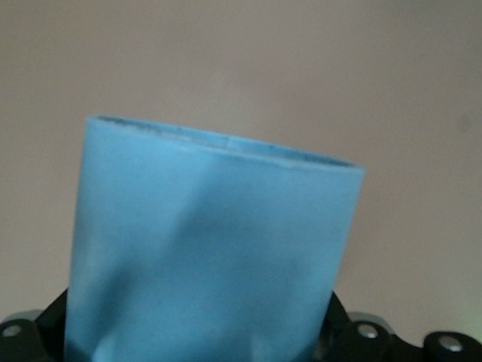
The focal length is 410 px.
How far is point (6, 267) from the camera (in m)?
0.741
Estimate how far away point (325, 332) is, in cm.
12.1
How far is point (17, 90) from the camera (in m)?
0.600
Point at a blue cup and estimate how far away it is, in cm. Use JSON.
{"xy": [209, 241], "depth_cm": 10.4}
